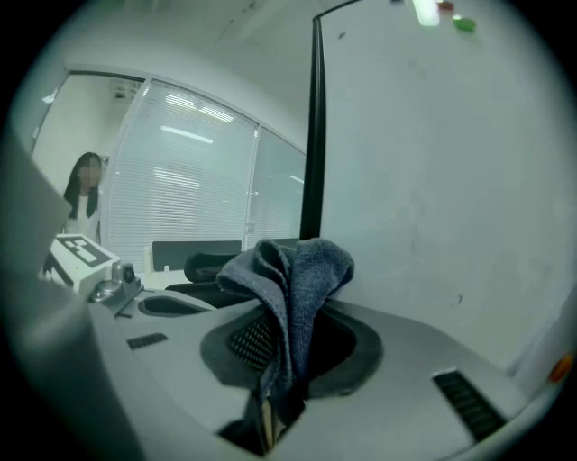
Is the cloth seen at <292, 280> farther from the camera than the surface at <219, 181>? No
